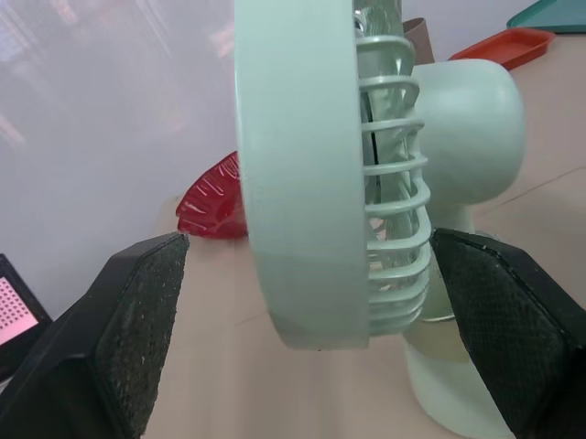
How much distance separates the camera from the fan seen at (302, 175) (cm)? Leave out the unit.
7.1

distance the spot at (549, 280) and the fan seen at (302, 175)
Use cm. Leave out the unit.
5.1

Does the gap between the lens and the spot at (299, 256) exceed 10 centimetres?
no

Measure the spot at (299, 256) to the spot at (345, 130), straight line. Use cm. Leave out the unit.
2.7

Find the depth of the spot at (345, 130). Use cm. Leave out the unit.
7.0

